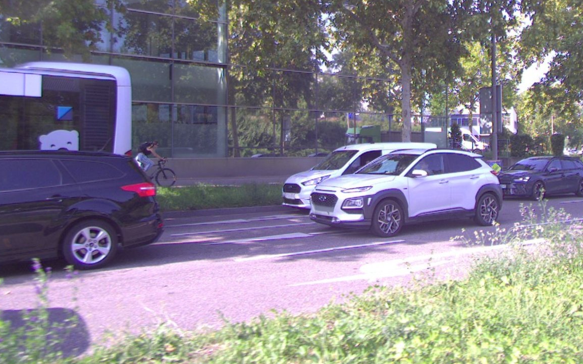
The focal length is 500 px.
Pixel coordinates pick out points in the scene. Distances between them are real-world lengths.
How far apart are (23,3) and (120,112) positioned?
25.1ft

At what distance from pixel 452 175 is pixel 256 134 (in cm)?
5605

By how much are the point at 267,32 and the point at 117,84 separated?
9168 mm

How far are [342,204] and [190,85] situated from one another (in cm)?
2281

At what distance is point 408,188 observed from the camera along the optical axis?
29.3ft

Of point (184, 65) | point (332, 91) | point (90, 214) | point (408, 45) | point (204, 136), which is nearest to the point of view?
point (90, 214)

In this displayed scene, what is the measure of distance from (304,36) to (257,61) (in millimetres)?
5073

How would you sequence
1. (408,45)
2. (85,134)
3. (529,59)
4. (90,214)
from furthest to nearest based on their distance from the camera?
1. (529,59)
2. (408,45)
3. (85,134)
4. (90,214)

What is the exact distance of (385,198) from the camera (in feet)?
28.7

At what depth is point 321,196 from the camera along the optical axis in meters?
9.10

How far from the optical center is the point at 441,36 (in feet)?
54.3

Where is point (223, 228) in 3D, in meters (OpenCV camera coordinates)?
(-1.29, 0.85, 9.87)

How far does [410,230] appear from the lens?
9106 millimetres

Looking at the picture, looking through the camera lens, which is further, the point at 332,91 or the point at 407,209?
the point at 332,91

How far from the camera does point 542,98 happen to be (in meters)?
27.2

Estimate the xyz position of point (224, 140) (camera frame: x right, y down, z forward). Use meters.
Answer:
(-3.25, -1.96, 24.76)

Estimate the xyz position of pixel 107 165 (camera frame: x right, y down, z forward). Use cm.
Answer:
(-244, -23, 694)

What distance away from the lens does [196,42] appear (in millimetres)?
35862

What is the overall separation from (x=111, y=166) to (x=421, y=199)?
17.3 feet

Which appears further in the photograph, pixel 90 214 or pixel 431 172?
pixel 431 172

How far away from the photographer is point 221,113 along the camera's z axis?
24.8 meters

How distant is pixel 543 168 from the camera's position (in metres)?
16.2
